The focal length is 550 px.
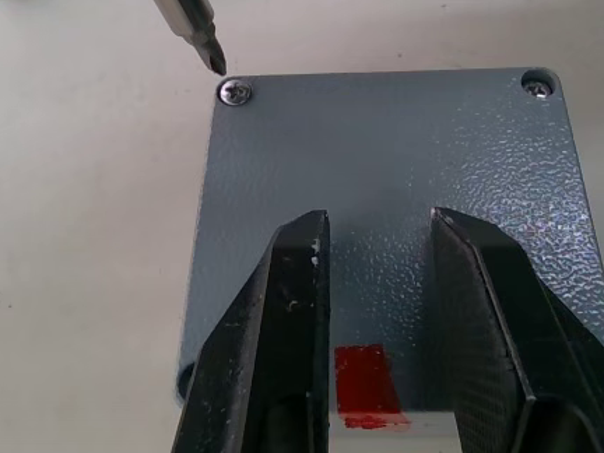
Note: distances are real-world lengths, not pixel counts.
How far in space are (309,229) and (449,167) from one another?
0.129ft

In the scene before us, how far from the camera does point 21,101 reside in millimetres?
215

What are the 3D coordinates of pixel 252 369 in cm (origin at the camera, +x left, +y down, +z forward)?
(0.5, 1.6, 6.3)

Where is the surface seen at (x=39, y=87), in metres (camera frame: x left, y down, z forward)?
(0.103, -0.055, 0.218)

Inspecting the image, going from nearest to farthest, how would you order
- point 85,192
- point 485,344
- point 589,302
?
point 485,344
point 589,302
point 85,192

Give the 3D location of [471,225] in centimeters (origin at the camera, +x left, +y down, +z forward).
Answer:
(-2.7, 0.0, 8.7)

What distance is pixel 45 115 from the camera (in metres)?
0.211

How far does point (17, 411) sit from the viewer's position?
16.4 centimetres

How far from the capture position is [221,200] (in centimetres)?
10.9

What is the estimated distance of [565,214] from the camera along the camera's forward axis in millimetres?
105

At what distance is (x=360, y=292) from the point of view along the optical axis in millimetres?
100

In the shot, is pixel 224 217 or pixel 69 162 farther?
pixel 69 162

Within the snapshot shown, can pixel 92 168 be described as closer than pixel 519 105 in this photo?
No

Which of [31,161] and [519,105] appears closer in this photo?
[519,105]

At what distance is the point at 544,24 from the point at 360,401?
0.177 m

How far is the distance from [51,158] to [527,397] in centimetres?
18.7

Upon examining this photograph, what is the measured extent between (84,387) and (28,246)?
5.3cm

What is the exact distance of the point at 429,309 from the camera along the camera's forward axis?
0.097 meters

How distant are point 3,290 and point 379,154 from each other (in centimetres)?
13.4

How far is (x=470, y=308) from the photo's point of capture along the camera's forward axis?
74mm

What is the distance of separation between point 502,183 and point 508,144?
0.41 inches

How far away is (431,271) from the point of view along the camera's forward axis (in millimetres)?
101

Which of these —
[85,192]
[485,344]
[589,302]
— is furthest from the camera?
[85,192]
